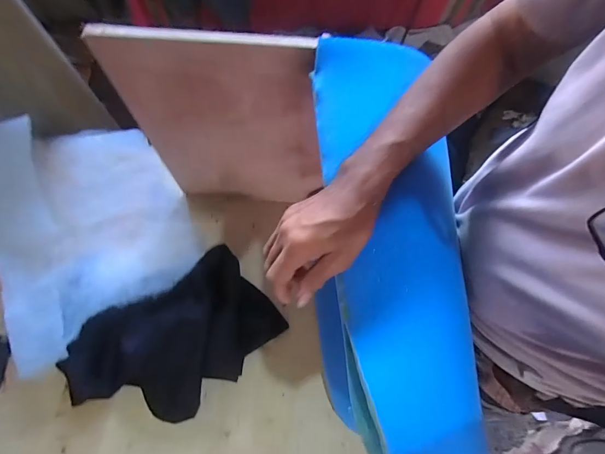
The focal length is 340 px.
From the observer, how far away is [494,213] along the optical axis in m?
0.346

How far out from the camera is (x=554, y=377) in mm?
378

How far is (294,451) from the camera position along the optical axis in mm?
708

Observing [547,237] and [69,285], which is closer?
[547,237]

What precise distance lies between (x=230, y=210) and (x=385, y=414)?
69.1 cm

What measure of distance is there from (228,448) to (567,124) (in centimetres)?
78.0

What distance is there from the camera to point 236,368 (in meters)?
0.747

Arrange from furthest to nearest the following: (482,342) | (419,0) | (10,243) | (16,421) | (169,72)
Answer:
(419,0) → (10,243) → (16,421) → (169,72) → (482,342)

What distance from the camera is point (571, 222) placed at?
25.5cm

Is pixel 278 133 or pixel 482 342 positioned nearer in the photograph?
pixel 482 342

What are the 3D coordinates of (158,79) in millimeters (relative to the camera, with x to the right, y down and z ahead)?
(-238, -244, 562)

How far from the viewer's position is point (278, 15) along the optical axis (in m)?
1.561

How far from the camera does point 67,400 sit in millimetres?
738

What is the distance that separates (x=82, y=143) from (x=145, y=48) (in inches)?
25.45

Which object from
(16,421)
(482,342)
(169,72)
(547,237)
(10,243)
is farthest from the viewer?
(10,243)

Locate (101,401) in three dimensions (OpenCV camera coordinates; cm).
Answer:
(-43.0, 37.4, 72.4)

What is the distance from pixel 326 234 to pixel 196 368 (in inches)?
22.52

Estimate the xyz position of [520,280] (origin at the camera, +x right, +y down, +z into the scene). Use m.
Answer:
(0.201, 0.049, 0.313)

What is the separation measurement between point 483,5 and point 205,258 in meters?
1.859

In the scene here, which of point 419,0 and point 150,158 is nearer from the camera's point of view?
point 150,158

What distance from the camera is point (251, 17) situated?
1555 mm

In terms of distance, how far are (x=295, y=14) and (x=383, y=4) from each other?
416 millimetres

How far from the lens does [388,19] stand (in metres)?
1.682
